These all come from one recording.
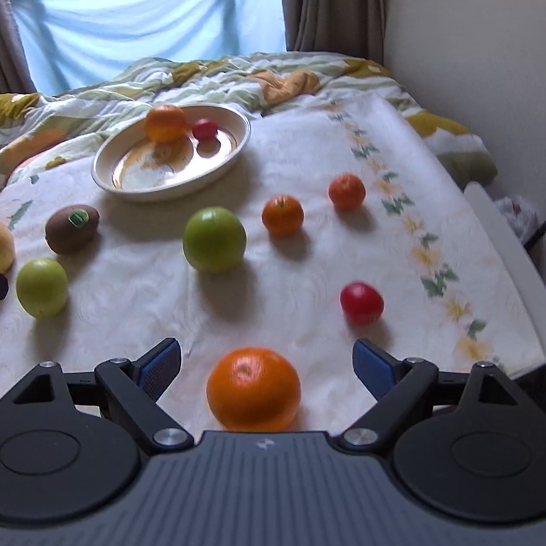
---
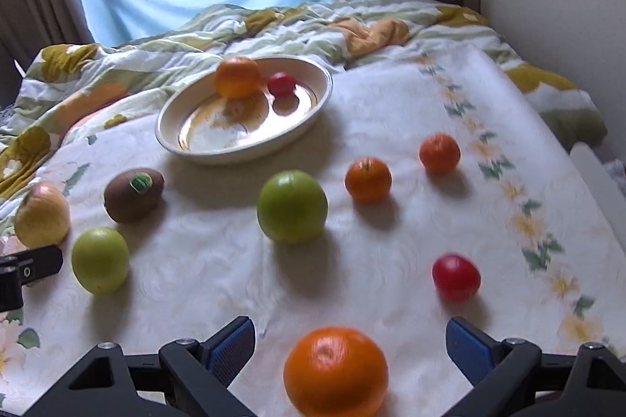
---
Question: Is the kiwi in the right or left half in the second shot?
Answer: Left

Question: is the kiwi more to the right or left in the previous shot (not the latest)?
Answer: Left

